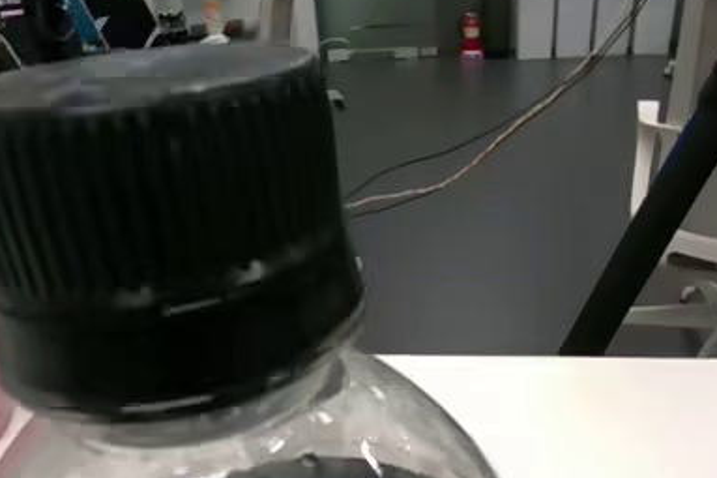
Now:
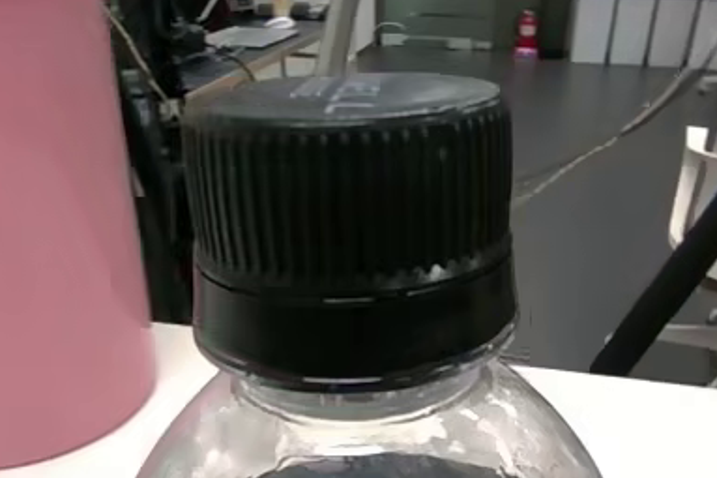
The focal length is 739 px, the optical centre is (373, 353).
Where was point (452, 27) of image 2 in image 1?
[396, 36]
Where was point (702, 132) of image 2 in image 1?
[654, 105]
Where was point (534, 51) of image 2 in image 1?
[480, 52]
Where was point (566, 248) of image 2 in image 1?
[530, 242]
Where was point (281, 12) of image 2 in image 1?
[215, 30]
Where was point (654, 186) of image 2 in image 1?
[612, 172]
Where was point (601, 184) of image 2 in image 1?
[559, 175]
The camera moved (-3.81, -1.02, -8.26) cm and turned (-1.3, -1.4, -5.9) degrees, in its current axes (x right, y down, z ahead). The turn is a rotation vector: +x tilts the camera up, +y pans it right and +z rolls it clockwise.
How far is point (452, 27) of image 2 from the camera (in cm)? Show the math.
Match in image 1: (396, 36)
Lens distortion: small
Corrected for the turn = (396, 36) rotated by (1.3, 1.4, 5.9) degrees = (448, 20)
Disparity in y = 20 − 27 = -7 px, too small to triangulate
Estimated depth ≈ 633.6 cm
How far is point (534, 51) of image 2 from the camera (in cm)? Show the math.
Match in image 1: (480, 52)
Lens distortion: small
Corrected for the turn = (480, 52) rotated by (1.3, 1.4, 5.9) degrees = (531, 45)
Disparity in y = 45 − 51 = -6 px, too small to triangulate
Estimated depth ≈ 606.1 cm
